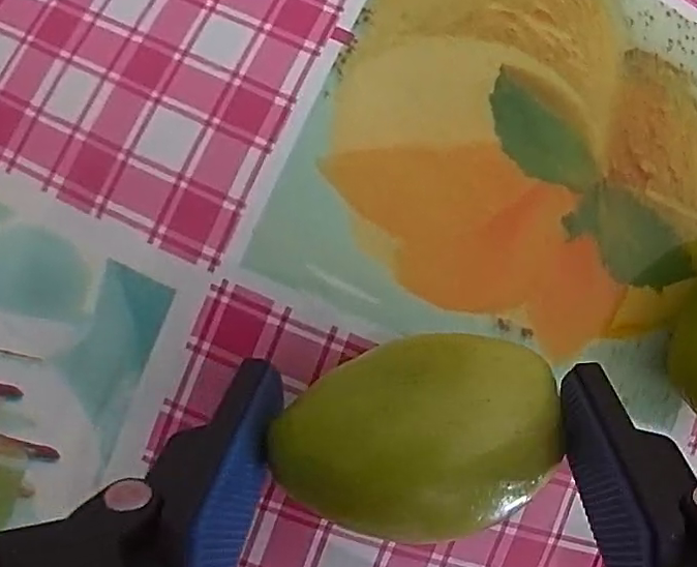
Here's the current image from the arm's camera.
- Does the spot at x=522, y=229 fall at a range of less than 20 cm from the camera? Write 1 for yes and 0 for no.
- 1
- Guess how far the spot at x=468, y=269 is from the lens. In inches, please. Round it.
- It's roughly 6 in from the lens.
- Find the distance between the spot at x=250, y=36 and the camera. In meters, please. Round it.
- It's roughly 0.14 m from the lens.
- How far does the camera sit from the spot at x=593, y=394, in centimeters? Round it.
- It's roughly 10 cm from the lens.
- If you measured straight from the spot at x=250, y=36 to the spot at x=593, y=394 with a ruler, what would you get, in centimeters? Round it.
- It's about 11 cm.
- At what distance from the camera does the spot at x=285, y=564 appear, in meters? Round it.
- About 0.13 m from the camera.
